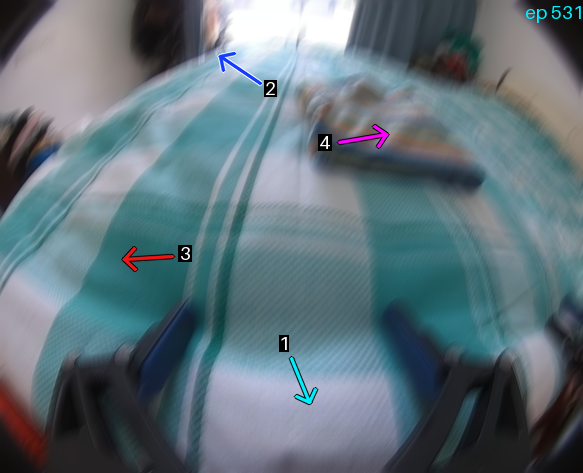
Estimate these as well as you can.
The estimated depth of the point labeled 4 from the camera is 7.2 inches.
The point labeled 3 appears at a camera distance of 3.9 inches.
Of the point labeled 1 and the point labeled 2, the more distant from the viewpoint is the point labeled 2.
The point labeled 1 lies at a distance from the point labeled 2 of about 33.8 inches.
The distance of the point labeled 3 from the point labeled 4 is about 9.1 inches.
